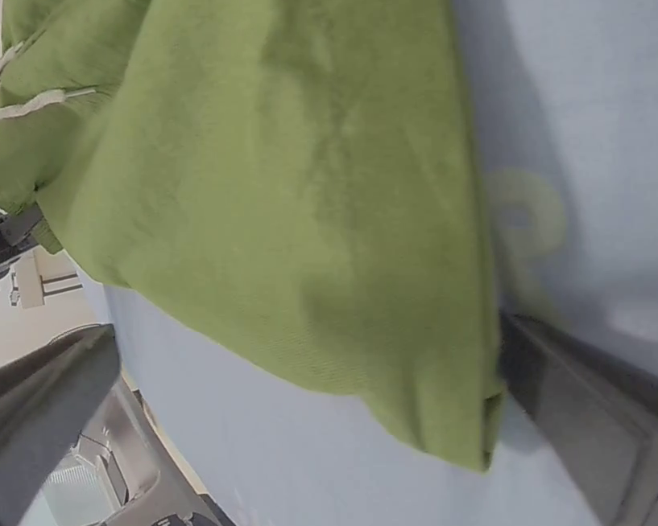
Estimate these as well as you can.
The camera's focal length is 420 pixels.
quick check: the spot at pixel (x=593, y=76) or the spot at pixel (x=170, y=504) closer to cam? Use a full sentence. Between the spot at pixel (x=170, y=504) and the spot at pixel (x=593, y=76), the nearer to the camera turns out to be the spot at pixel (x=593, y=76).
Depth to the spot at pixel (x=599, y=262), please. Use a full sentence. The range from the camera to the spot at pixel (x=599, y=262) is 0.063 metres.
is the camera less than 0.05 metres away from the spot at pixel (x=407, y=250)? No.
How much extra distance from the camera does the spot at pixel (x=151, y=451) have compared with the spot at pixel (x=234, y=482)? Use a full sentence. Depth-wise, the spot at pixel (x=151, y=451) exceeds the spot at pixel (x=234, y=482) by 0.174 metres.
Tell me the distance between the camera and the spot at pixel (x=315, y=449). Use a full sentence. The distance between the lens and the spot at pixel (x=315, y=449) is 0.154 metres.
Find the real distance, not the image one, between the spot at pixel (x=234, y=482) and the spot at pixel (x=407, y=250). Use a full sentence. Measured point to point, the spot at pixel (x=234, y=482) and the spot at pixel (x=407, y=250) are 0.226 metres apart.
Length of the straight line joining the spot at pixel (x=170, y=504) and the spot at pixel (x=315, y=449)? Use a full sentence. The spot at pixel (x=170, y=504) and the spot at pixel (x=315, y=449) are 0.282 metres apart.
